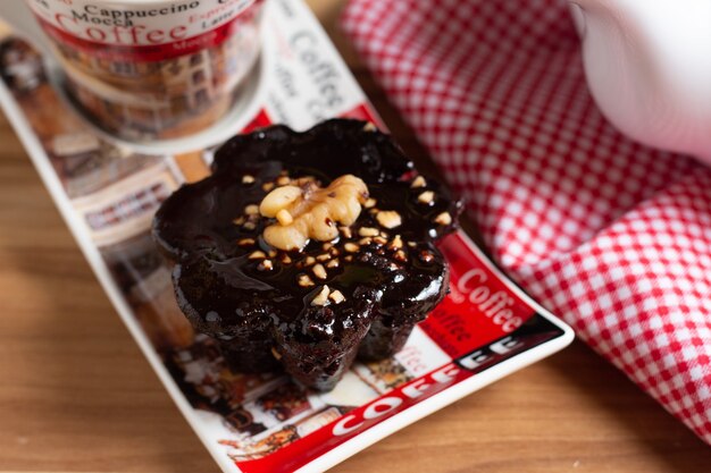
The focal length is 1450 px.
(1) Report the depth value at the dark chocolate dessert @ (308, 248).
A: 109 mm
B: 59 mm
C: 202 mm
D: 375 mm
Solution: D
(2) need distance the dark chocolate dessert @ (308, 248) to the walnut half @ (311, 211)
Solution: 10 mm
(3) What is the depth value of the walnut half @ (311, 211)?
A: 199 mm
B: 105 mm
C: 715 mm
D: 377 mm
Solution: D
(4) How far back from the lens is the surface at (130, 320)?
A: 398 mm
B: 197 mm
Solution: A
(5) I'd like the distance from the camera to the surface at (608, 388).
A: 838 mm
B: 97 mm
C: 199 mm
D: 408 mm
Solution: D
